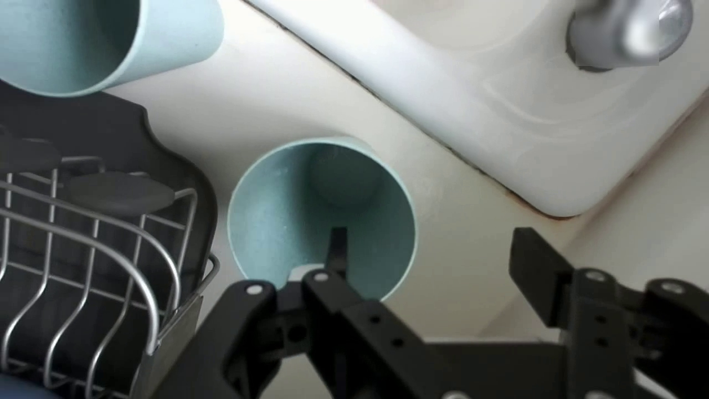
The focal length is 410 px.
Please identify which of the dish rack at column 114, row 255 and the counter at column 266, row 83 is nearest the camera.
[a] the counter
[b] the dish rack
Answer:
[b] the dish rack
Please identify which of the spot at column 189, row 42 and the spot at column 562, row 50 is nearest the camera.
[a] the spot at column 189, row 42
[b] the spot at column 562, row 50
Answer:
[a] the spot at column 189, row 42
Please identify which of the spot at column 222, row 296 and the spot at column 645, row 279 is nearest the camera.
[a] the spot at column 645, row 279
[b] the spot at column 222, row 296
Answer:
[b] the spot at column 222, row 296
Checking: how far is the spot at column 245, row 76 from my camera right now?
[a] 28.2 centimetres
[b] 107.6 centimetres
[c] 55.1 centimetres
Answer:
[a] 28.2 centimetres
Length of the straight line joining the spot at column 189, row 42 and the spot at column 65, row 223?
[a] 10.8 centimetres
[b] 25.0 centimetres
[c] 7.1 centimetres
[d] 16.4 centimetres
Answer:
[d] 16.4 centimetres
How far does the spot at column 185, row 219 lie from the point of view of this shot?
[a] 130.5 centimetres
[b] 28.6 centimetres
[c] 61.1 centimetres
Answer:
[b] 28.6 centimetres
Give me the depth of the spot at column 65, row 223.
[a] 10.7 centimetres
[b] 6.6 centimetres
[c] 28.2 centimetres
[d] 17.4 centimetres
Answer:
[c] 28.2 centimetres
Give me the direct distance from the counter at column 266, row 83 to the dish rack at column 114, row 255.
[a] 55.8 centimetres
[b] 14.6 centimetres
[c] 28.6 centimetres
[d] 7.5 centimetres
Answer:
[b] 14.6 centimetres
